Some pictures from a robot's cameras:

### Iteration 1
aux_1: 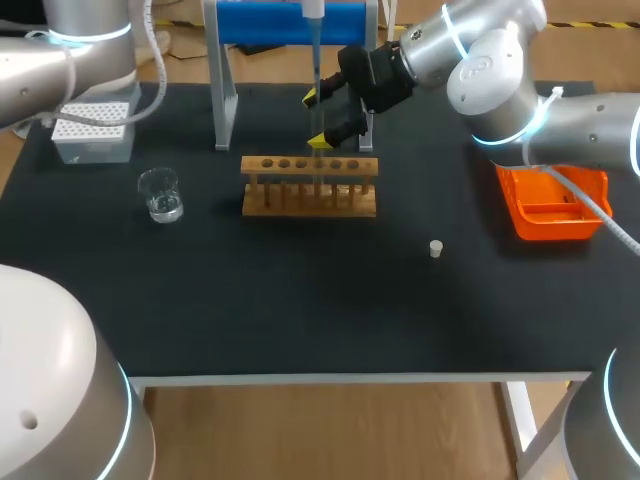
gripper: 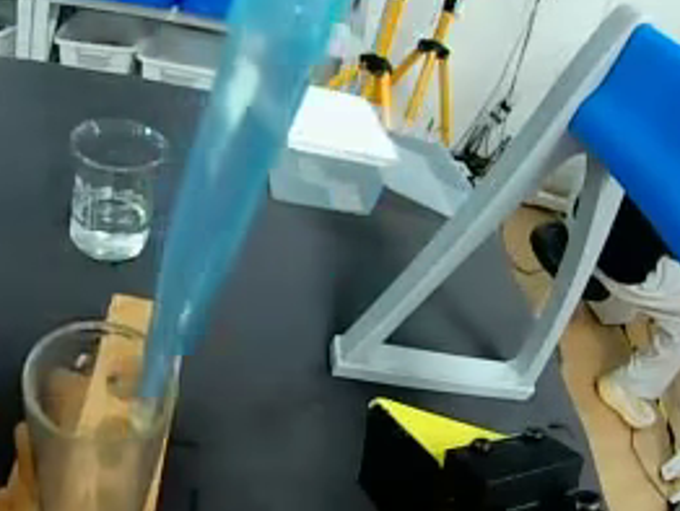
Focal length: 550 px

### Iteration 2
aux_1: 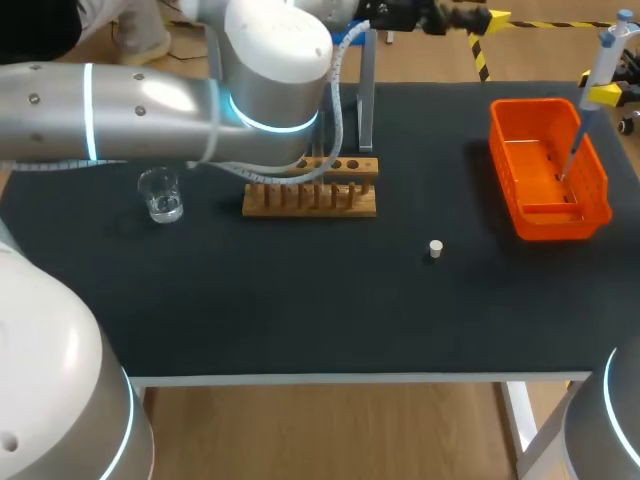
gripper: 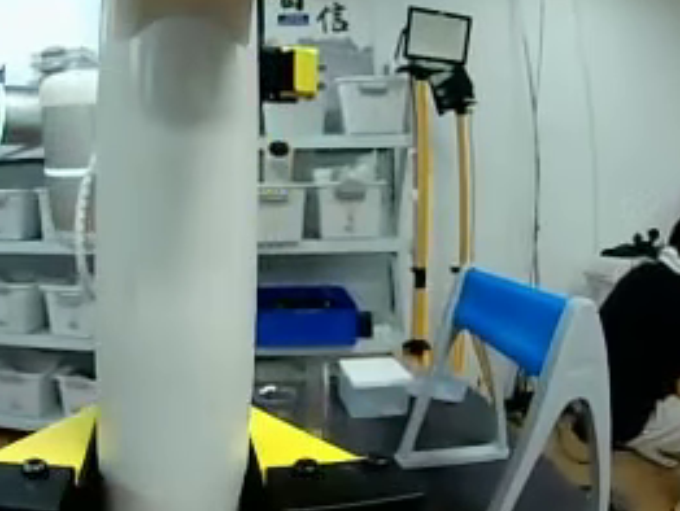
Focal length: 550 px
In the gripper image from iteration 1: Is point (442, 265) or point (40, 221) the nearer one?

Closer: point (442, 265)

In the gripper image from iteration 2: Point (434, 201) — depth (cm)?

Looks like 275.0 centimetres.

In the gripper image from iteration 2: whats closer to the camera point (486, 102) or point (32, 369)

Point (32, 369) is in front.

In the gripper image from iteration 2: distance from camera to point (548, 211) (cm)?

It's 290.5 centimetres away.

